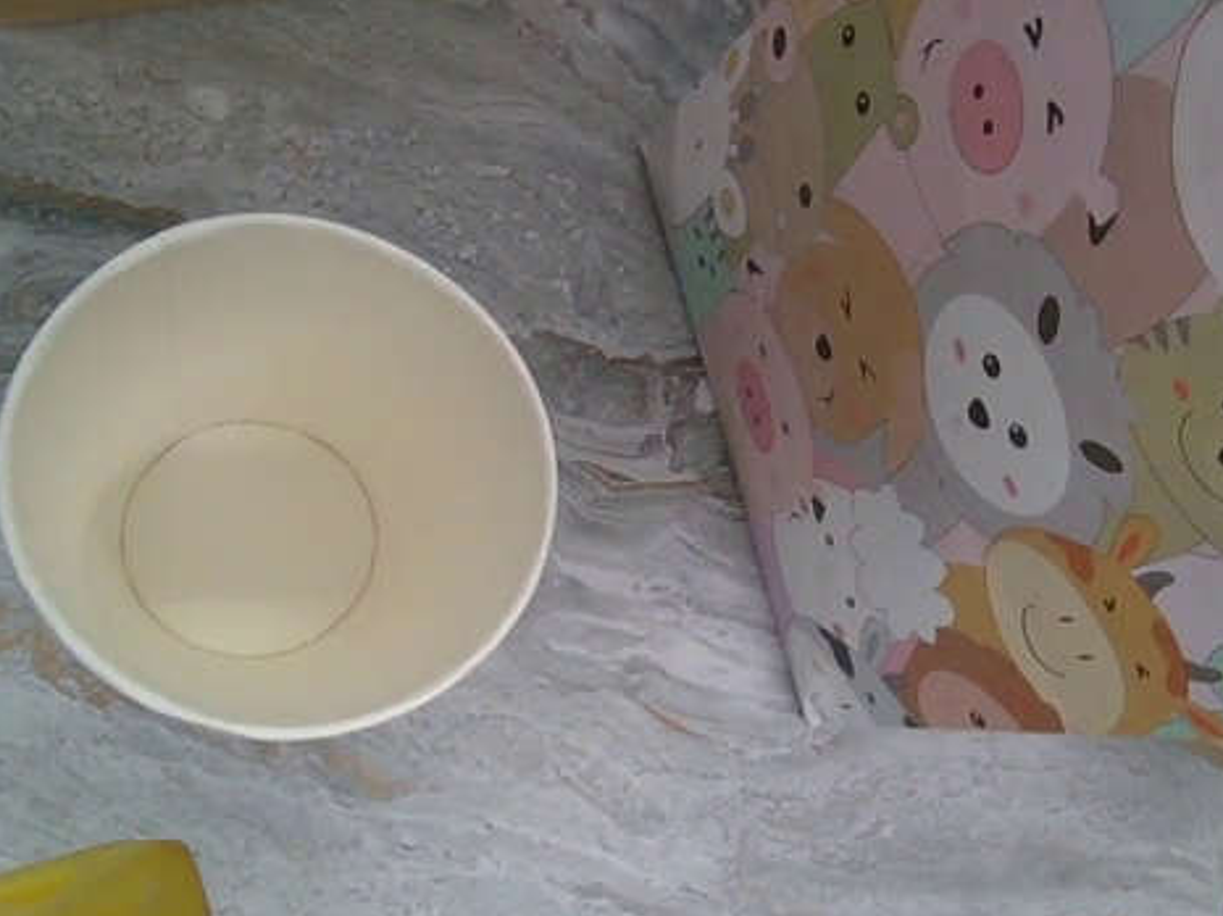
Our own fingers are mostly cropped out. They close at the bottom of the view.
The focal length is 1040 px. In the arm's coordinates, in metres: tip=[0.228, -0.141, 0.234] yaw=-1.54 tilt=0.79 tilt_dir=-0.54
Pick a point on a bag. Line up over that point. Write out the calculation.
Bag: at (1108, 319)
Where the gripper would land: (337, 769)
Error right in the picture ≈ 0.114 m
Error up in the picture ≈ 0.091 m
Picture right, in the arm's axes = (cos(yaw), sin(yaw)) = (cos(-1.54), sin(-1.54)) = (0.031, -1.000)
Picture up, in the arm's axes = (-sin(yaw), cos(yaw)) = (1.000, 0.031)
Move = error right * picture right + error up * picture up = 0.114 * (0.031, -1.000) + 0.091 * (1.000, 0.031) = (0.095, -0.111) m
New position = tip + move = (0.228, -0.141) + (0.095, -0.111) = (0.323, -0.252) m
Distance to move = sqrt(0.095^2 + (-0.111)^2) = 0.146 m
Lined up before moving (within 0.02 m)? 0.146 >= 0.02, so no
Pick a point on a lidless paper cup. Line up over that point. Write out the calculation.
Lidless paper cup: at (272, 472)
Where the gripper would land: (337, 769)
Error right in the picture ≈ -0.025 m
Error up in the picture ≈ 0.077 m
Picture right, in the arm's axes = (cos(yaw), sin(yaw)) = (cos(-1.54), sin(-1.54)) = (0.031, -1.000)
Picture up, in the arm's axes = (-sin(yaw), cos(yaw)) = (1.000, 0.031)
Move = error right * picture right + error up * picture up = -0.025 * (0.031, -1.000) + 0.077 * (1.000, 0.031) = (0.076, 0.027) m
New position = tip + move = (0.228, -0.141) + (0.076, 0.027) = (0.304, -0.114) m
Distance to move = sqrt(0.076^2 + 0.027^2) = 0.081 m
Lined up before moving (within 0.02 m)? 0.081 >= 0.02, so no
